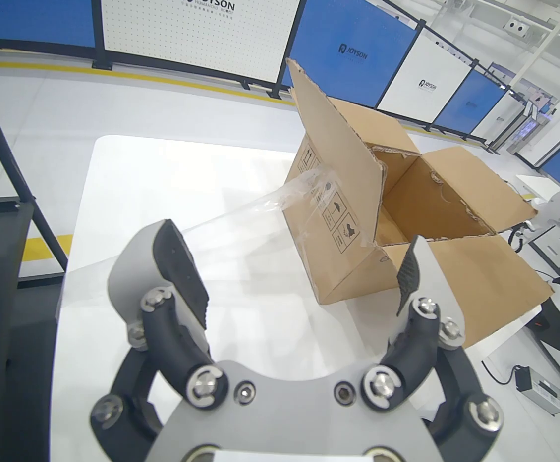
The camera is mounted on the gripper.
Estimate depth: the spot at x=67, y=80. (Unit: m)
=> 1.57 metres
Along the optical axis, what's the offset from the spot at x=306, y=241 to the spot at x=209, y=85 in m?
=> 1.72 metres
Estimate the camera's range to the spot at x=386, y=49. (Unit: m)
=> 2.36 metres
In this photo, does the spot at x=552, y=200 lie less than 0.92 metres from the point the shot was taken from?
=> yes
